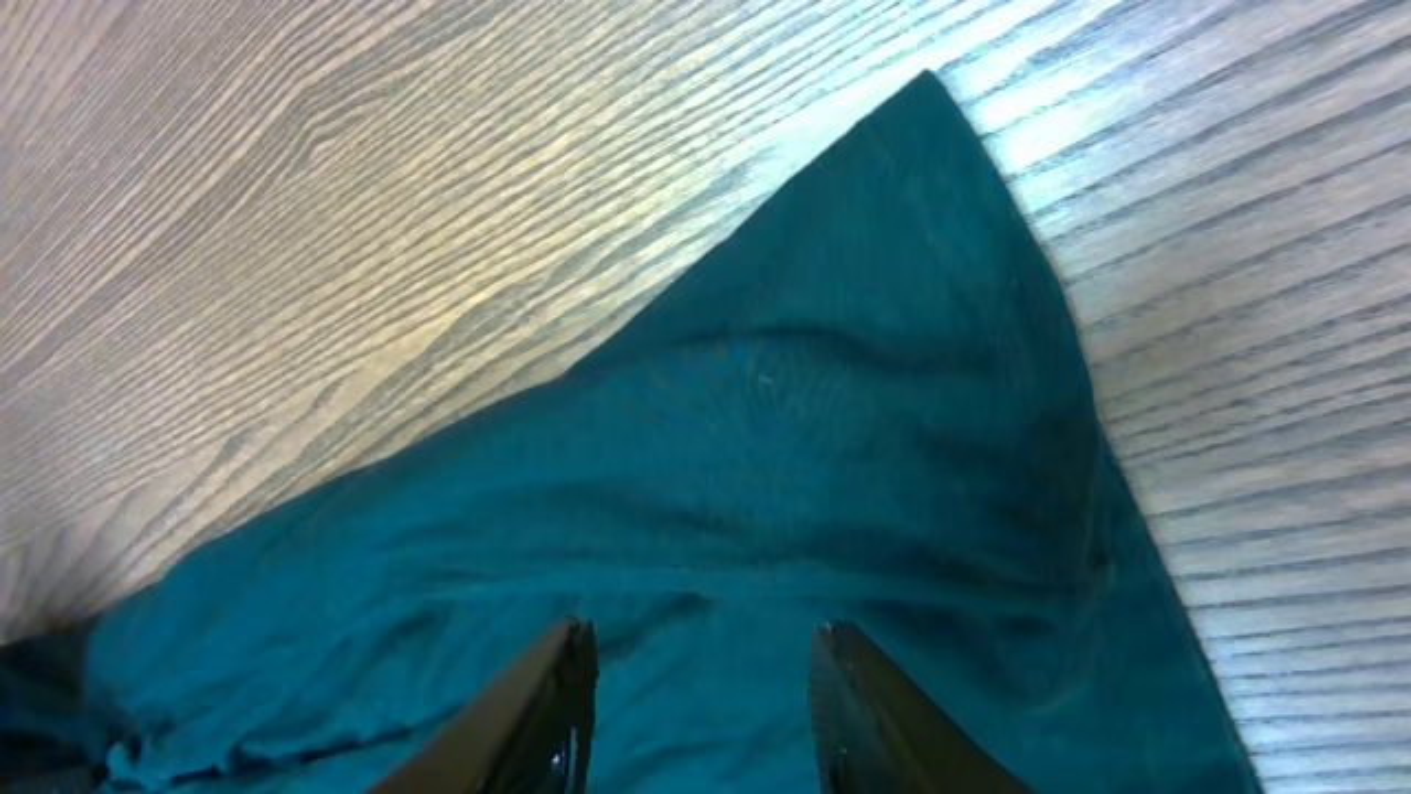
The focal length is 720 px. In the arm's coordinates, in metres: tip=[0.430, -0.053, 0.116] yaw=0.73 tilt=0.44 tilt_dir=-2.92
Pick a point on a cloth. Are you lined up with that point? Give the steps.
Cloth: at (816, 455)
Where the gripper would land: (859, 436)
Offset right in the image ≈ -0.012 m
Offset up in the image ≈ -0.007 m
Image right, in the arm's axes = (cos(yaw), sin(yaw)) = (cos(0.73), sin(0.73)) = (0.745, 0.667)
Image up, in the arm's axes = (-sin(yaw), cos(yaw)) = (-0.667, 0.745)
Move = offset right × image right + offset up × image up = -0.012 × (0.745, 0.667) + (-0.007) × (-0.667, 0.745) = (-0.004, -0.013) m
Goal = tip + move = (0.430, -0.053) + (-0.004, -0.013) = (0.426, -0.066) m
Distance to move = √((-0.004)² + (-0.013)²) = 0.014 m
Lined up (within 0.02 m)? 0.014 < 0.02, so yes
